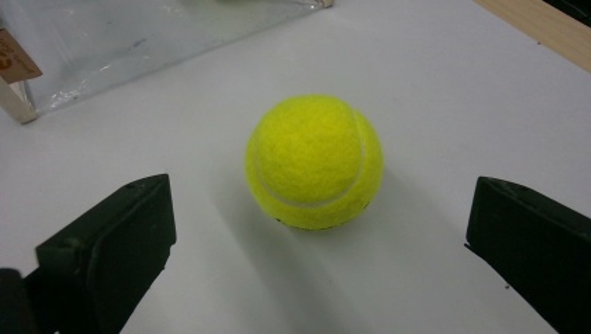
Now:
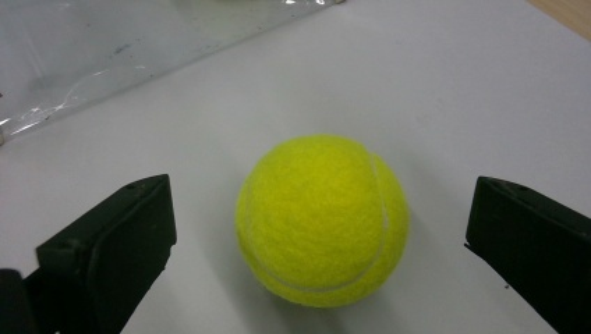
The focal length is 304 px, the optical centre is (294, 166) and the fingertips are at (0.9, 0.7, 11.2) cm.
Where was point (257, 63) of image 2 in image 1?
[257, 55]
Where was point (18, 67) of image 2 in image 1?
[48, 56]
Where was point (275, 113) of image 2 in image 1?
[273, 95]
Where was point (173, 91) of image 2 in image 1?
[184, 77]
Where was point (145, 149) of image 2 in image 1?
[161, 123]
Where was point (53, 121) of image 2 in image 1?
[81, 100]
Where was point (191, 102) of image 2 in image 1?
[200, 86]
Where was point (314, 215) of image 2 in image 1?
[308, 141]
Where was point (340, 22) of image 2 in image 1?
[329, 23]
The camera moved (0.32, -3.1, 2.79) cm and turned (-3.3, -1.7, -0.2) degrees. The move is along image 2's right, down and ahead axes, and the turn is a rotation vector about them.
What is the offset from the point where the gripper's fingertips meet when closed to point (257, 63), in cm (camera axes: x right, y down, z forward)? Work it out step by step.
Match in image 1: (257, 55)
Lens distortion: small
With the camera's turn undone = (257, 55) rotated by (3.3, 1.7, 0.2) degrees = (266, 35)
Shift in y = 35 − 63 = -28 px
Pixels from centre = 35 − 166 = -131 px
Depth = (focal length × move down − pixels from centre × move ahead) / shift = (304 × (-3.1) − (-131) × 2.79) / (-28) = (-942.4 − (-365.49)) / (-28) = -576.91 / (-28) = 20.6 cm
Right of the camera = (x − centre x) × depth / focal length = (257 − 294) × 20.6 / 304 = -2.5 cm
Down from the camera = (y − centre y) × depth / focal length = (63 − 166) × 20.6 / 304 = -7.0 cm
Offset = (right, down, depth) − fingertips = (-2.5, -7.0, 20.6) − (0.9, 0.7, 11.2) = (-3.4, -7.7, 9.4) cm
Would closing now pinch that exact spot? no
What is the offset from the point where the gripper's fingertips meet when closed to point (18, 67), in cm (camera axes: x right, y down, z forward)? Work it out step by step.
Match in image 1: (48, 56)
Lens distortion: small
With the camera's turn undone = (48, 56) rotated by (3.3, 1.7, 0.2) degrees = (58, 38)
Shift in x = 58 − 18 = 40 px
Pixels from centre = 58 − 294 = -236 px
Depth = (focal length × move right − pixels from centre × move ahead) / shift = (304 × 0.32 − (-236) × 2.79) / 40 = (97.28 − (-658.44)) / 40 = 755.72 / 40 = 18.9 cm
Right of the camera = (x − centre x) × depth / focal length = (18 − 294) × 18.9 / 304 = -17.2 cm
Down from the camera = (y − centre y) × depth / focal length = (67 − 166) × 18.9 / 304 = -6.2 cm
Offset = (right, down, depth) − fingertips = (-17.2, -6.2, 18.9) − (0.9, 0.7, 11.2) = (-18.1, -6.9, 7.7) cm
Would closing now pinch that exact spot? no
